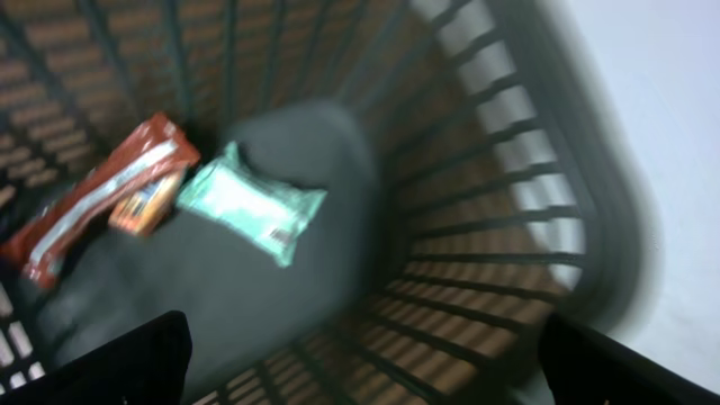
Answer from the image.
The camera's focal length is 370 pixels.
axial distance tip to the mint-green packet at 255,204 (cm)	24.8
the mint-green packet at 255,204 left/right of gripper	left
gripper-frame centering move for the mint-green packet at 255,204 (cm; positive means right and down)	(-10.4, 8.5)
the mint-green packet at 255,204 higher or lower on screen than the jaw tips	higher
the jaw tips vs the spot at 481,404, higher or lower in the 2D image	higher
